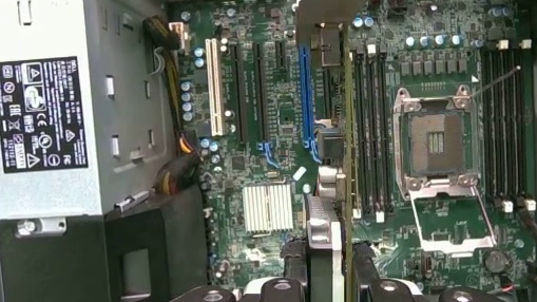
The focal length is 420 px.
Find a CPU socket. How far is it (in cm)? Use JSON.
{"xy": [435, 162], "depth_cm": 37.9}
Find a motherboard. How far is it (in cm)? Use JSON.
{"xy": [442, 85], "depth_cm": 37.7}
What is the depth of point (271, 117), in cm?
38.0
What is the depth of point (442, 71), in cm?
37.4
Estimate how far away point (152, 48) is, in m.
0.338
